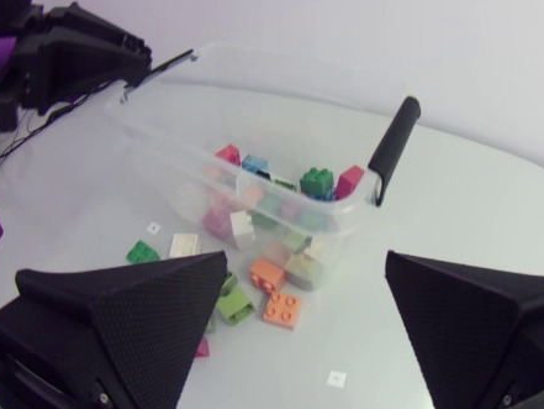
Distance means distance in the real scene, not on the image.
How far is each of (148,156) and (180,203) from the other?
0.08m

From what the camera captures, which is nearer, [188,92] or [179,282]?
[179,282]

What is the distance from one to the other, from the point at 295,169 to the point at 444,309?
0.33 metres

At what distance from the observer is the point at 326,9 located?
1.312 ft

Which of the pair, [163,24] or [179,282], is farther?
[163,24]

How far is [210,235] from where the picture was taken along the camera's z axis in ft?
1.17

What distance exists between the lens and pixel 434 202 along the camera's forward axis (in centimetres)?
35.2

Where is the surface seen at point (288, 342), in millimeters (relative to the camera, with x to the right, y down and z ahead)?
(13, 141, 262)

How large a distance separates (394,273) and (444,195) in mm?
339

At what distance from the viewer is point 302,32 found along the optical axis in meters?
0.45

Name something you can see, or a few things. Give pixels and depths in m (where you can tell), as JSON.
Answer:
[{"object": "clear plastic container", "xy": [174, 140]}, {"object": "scattered coloured plastic duplo bricks", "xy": [281, 308], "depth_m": 0.268}]

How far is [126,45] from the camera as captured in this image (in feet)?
0.61

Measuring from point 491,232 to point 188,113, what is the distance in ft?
1.49

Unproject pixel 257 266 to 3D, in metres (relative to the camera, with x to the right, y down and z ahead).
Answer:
(-0.016, 0.064, 0.288)

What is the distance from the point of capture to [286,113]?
13.20 inches

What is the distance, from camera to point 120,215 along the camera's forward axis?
0.39 meters

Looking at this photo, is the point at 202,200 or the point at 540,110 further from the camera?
the point at 540,110

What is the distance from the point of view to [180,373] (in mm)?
68
